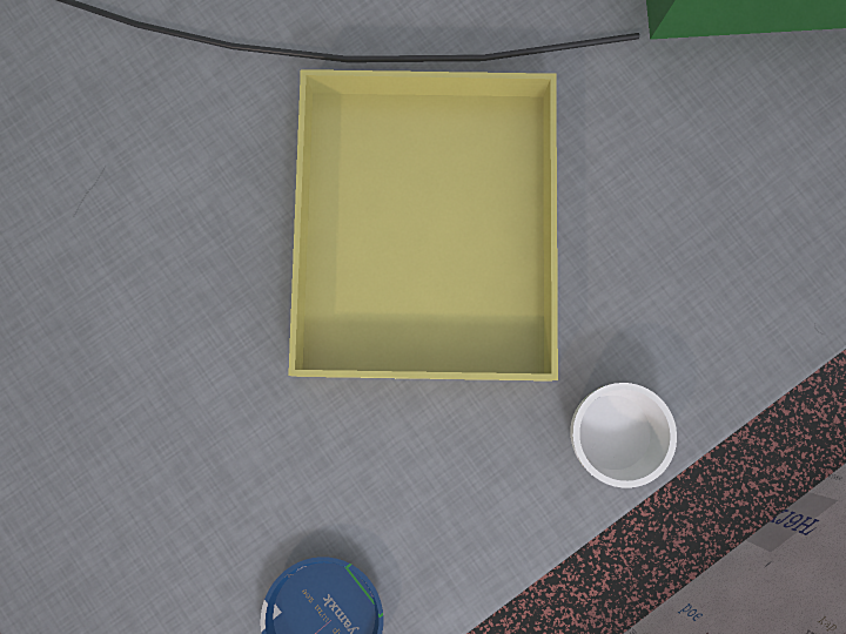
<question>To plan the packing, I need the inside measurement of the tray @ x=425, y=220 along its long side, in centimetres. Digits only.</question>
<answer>13.7</answer>
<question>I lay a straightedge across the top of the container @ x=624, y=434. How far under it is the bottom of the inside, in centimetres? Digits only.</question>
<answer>1.7</answer>
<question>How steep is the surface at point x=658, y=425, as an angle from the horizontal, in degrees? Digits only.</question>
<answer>80</answer>
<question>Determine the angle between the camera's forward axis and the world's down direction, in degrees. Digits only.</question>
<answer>6</answer>
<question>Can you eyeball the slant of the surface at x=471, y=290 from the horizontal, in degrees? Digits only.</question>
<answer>0</answer>
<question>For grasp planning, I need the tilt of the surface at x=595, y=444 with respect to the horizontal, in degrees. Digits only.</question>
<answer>0</answer>
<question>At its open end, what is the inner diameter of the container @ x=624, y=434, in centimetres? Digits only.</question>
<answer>4.0</answer>
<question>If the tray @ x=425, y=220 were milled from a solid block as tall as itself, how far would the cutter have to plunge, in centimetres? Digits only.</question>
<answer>1.9</answer>
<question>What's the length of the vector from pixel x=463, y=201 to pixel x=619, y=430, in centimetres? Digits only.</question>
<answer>13.1</answer>
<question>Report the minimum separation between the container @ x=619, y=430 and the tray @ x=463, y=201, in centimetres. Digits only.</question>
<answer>1.5</answer>
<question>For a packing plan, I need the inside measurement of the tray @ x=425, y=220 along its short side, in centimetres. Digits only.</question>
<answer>11.4</answer>
